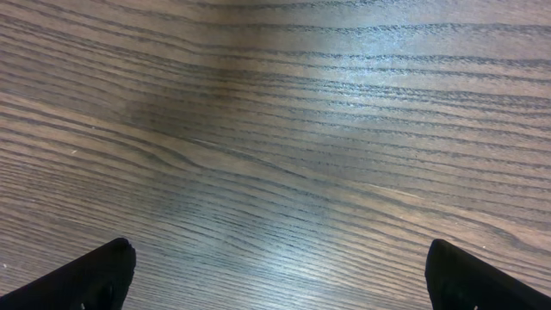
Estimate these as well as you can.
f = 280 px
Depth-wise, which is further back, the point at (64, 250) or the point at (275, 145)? The point at (64, 250) is further away.
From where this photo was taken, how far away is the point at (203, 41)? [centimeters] Looks like 13.9 centimeters.
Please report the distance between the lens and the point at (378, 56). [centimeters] Looks like 13.9 centimeters.
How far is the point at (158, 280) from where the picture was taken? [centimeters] Roughly 18.5 centimeters from the viewpoint.
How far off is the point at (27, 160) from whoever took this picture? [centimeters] Estimated at 16.2 centimeters.
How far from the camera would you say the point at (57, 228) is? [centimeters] That's 17.6 centimeters.
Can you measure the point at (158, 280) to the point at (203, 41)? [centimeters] ~15.3 centimeters
